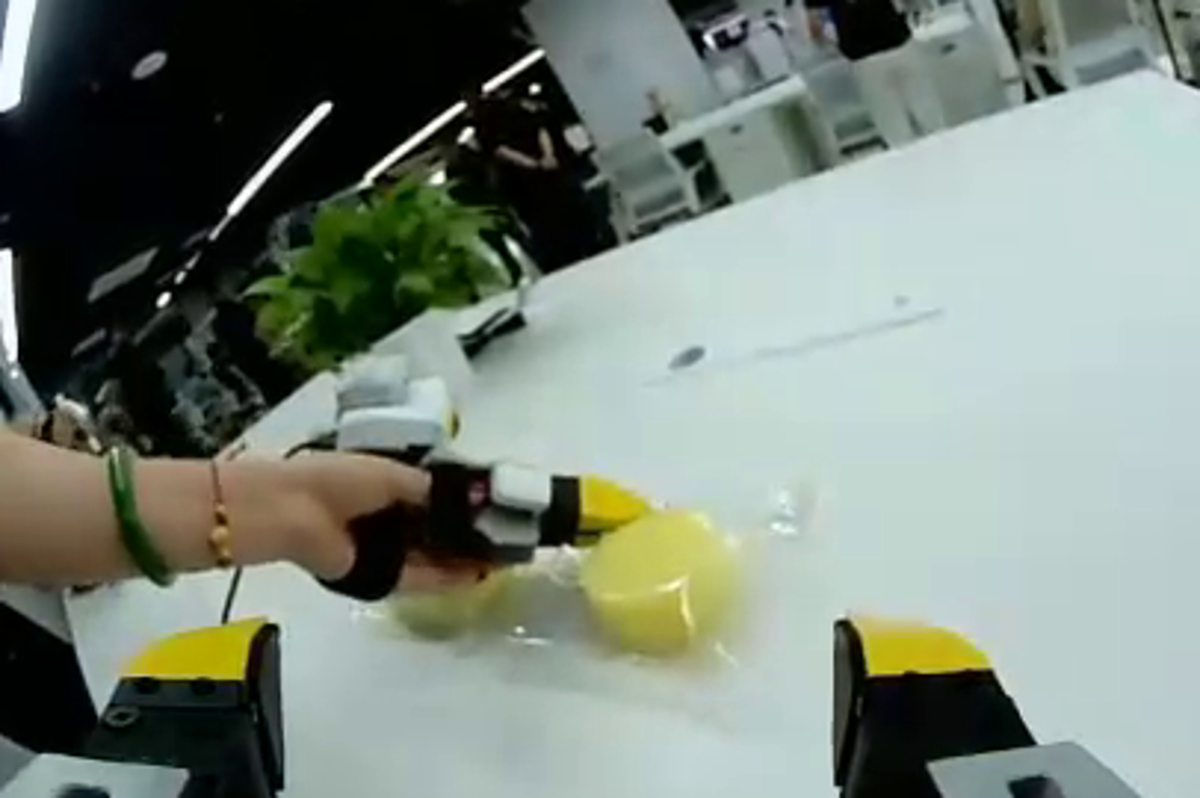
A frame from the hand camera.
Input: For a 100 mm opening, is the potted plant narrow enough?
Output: No.
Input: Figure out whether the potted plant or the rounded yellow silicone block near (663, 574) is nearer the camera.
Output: The rounded yellow silicone block.
